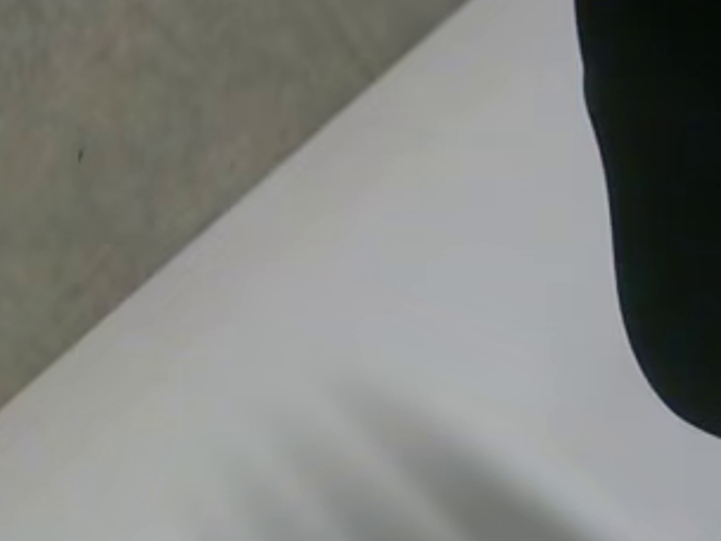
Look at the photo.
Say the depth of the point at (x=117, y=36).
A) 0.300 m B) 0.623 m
B)
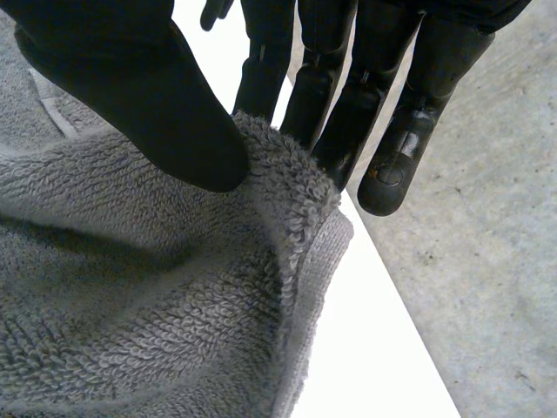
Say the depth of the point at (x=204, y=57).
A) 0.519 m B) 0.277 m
A)
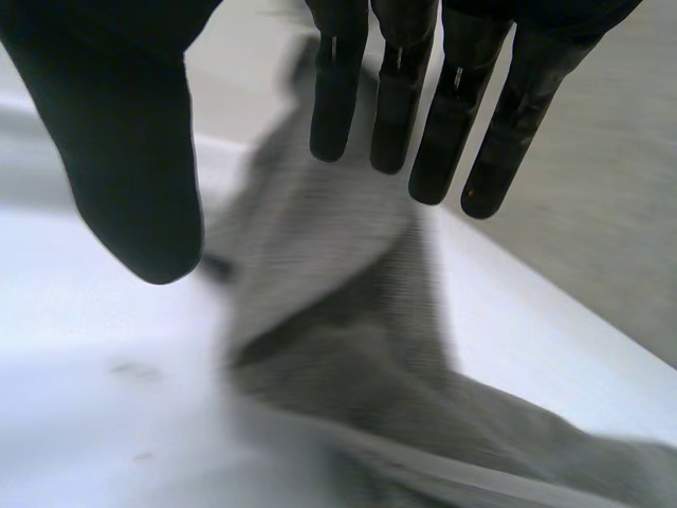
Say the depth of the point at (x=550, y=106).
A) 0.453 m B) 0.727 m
B)
